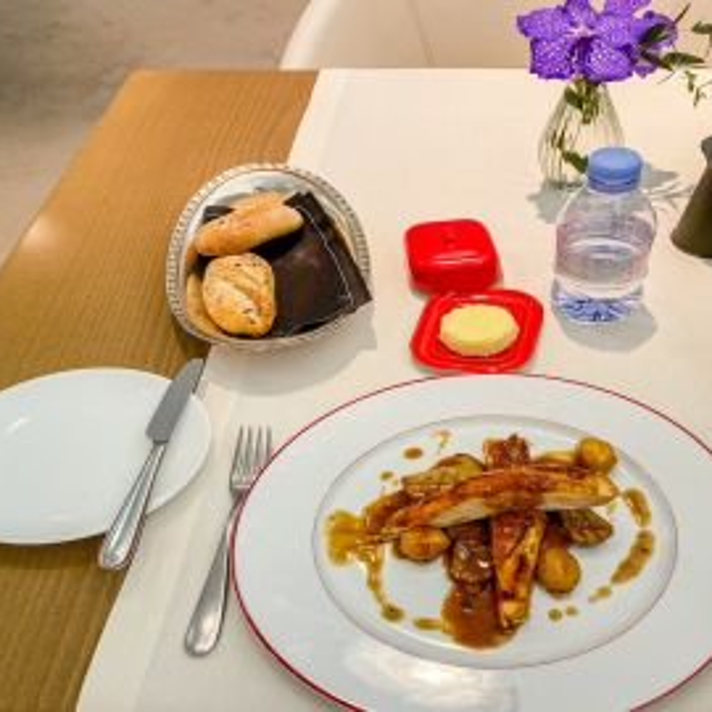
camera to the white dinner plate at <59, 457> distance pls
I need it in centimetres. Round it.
71 centimeters.
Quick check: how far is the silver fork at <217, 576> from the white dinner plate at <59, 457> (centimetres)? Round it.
14 centimeters.
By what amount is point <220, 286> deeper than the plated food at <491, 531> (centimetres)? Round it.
15 centimeters.
